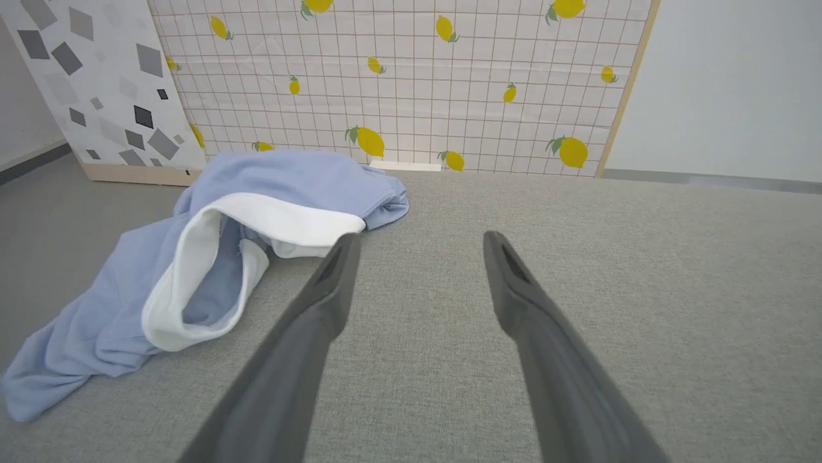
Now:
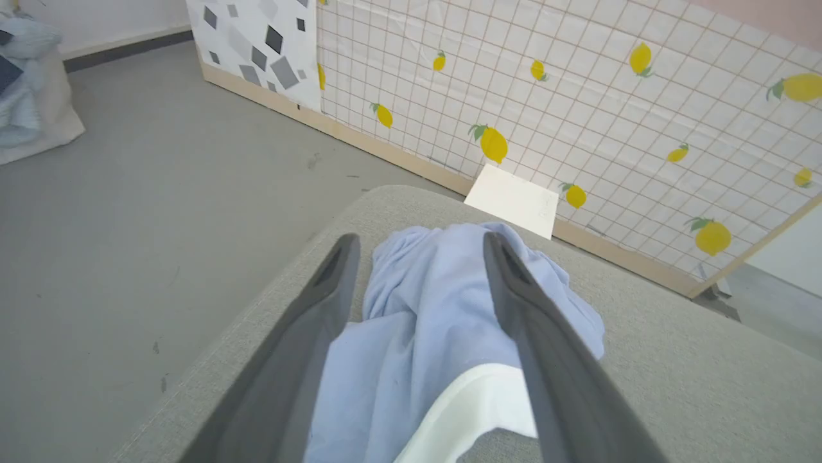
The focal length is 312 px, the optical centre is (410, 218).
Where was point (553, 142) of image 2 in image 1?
[415, 120]
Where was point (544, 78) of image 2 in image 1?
[382, 69]
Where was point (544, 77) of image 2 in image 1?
[382, 69]
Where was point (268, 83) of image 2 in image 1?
[152, 160]
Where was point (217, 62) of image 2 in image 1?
[97, 157]
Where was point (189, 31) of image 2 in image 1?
[63, 141]
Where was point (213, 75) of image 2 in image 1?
[97, 172]
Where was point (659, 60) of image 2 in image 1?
[458, 24]
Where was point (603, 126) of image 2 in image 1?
[445, 92]
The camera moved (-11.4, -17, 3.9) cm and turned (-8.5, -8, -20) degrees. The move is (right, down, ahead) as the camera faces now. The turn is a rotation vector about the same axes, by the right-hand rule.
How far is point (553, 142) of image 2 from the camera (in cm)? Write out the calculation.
Same point in image 1: (415, 120)
Lens distortion: small
With the camera's turn undone = (415, 120) rotated by (8.5, 8, 20) degrees = (504, 81)
Parallax in y = 81 - 142 = -61 px
Pixels from centre = 81 - 218 = -137 px
Depth = (focal length * move down - pixels from centre * move ahead) / parallax = (312 * (-17) - (-137) * 3.9) / (-61) = (-5304 - (-534.3)) / (-61) = -4769.7 / (-61) = 78.2 cm
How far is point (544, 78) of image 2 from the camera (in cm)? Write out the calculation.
Same point in image 1: (382, 69)
Lens distortion: small
With the camera's turn undone = (382, 69) rotated by (8.5, 8, 20) degrees = (491, 14)
Parallax in y = 14 - 78 = -64 px
Pixels from centre = 14 - 218 = -204 px
Depth = (focal length * move down - pixels from centre * move ahead) / parallax = (312 * (-17) - (-204) * 3.9) / (-64) = (-5304 - (-795.6)) / (-64) = -4508.4 / (-64) = 70.4 cm
